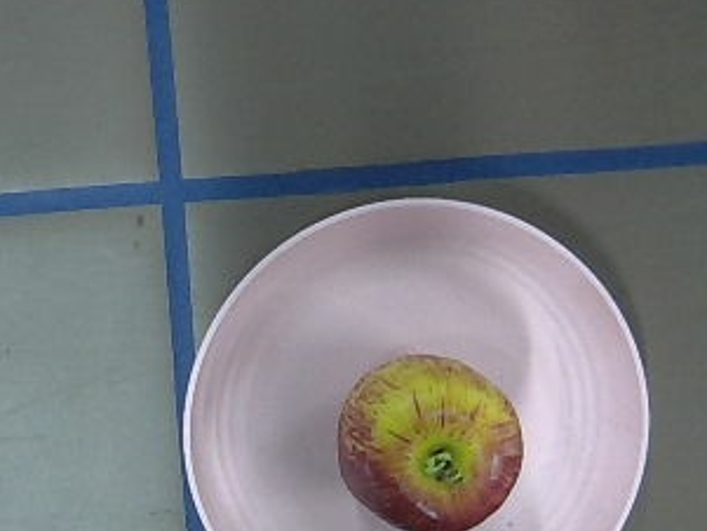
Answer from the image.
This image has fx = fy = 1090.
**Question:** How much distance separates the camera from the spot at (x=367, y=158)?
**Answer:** 48.1 cm

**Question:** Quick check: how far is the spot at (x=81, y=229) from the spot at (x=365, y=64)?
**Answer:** 14.2 cm

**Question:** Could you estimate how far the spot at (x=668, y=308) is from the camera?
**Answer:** 50.3 cm

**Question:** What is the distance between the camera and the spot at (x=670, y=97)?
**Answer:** 49.4 cm

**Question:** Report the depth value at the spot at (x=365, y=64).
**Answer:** 47.7 cm

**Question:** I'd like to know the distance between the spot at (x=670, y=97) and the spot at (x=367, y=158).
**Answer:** 13.3 cm

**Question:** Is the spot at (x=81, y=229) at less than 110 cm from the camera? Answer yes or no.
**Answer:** yes

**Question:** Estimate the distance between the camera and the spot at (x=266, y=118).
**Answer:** 47.4 cm

